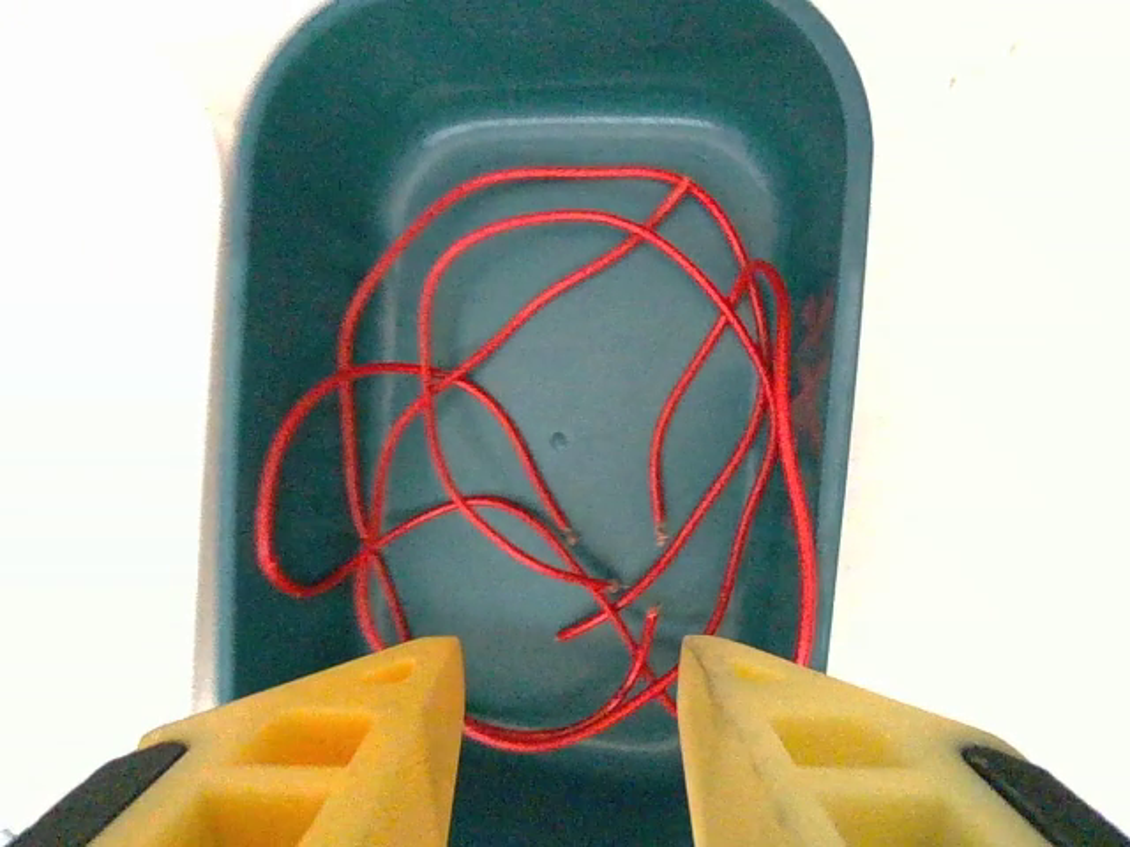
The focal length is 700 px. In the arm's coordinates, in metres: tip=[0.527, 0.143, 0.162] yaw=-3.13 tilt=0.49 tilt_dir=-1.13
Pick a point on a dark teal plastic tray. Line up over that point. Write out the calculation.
Dark teal plastic tray: at (391, 101)
Spot straight below the gripper: (661, 517)
Error right in the image ≈ -0.082 m
Error up in the image ≈ 0.131 m
Image right, in the arm's axes = (cos(yaw), sin(yaw)) = (cos(-3.13), sin(-3.13)) = (-1.000, -0.012)
Image up, in the arm's axes = (-sin(yaw), cos(yaw)) = (0.012, -1.000)
Move = error right × image right + error up × image up = -0.082 × (-1.000, -0.012) + 0.131 × (0.012, -1.000) = (0.084, -0.130) m
Goal = tip + move = (0.527, 0.143) + (0.084, -0.130) = (0.611, 0.013) m
Distance to move = √(0.084² + (-0.130)²) = 0.155 m
Lined up before moving (within 0.02 m)? 0.155 ≥ 0.02, so no
